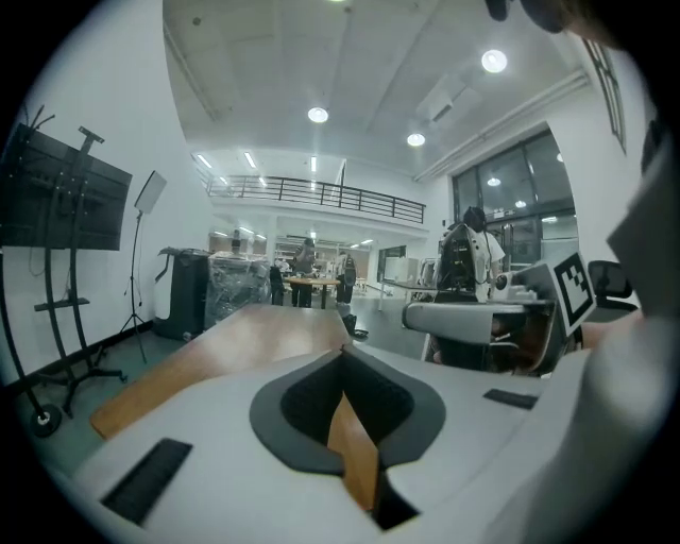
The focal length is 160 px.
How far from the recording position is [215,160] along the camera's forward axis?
5364mm

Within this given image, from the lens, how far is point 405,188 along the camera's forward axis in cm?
611.6

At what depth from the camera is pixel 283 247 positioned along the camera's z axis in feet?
19.45

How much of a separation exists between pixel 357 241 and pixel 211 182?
20.558 ft

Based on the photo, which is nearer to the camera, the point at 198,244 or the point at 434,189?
the point at 198,244

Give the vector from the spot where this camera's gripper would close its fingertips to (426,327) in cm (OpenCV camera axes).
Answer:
(5.7, -0.9, 0.3)

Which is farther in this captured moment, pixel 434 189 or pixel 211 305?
pixel 434 189

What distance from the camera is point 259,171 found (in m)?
6.69

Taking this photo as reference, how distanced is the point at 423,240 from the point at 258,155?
801.3cm

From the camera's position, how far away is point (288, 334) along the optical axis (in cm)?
65.5

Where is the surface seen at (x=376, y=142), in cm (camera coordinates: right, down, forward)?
(118.3, -451.2, 468.9)

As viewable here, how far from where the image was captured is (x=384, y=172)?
5921mm

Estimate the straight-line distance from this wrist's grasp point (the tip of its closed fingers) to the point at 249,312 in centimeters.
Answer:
90.2

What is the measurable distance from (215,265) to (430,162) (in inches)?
288.26

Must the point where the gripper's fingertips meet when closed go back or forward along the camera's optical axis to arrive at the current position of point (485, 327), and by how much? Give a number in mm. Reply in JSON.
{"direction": "back", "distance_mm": 23}

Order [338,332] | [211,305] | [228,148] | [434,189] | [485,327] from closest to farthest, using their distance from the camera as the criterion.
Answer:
[485,327]
[338,332]
[211,305]
[228,148]
[434,189]

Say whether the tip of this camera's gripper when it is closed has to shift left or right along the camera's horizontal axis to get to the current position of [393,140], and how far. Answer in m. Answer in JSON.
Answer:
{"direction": "right", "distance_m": 1.743}

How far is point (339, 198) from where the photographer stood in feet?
17.89

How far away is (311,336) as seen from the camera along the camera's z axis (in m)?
0.67

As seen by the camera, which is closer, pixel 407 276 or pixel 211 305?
pixel 211 305

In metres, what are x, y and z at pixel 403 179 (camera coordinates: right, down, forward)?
(2.580, -3.955, 6.085)

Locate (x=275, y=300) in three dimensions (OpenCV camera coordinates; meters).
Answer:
(-1.010, 0.437, 2.288)

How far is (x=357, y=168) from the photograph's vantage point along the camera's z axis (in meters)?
5.72

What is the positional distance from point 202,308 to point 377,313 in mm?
3873

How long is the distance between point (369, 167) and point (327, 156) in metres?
1.71

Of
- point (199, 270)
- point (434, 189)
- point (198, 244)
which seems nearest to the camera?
point (199, 270)

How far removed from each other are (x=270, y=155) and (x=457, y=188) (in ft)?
25.13
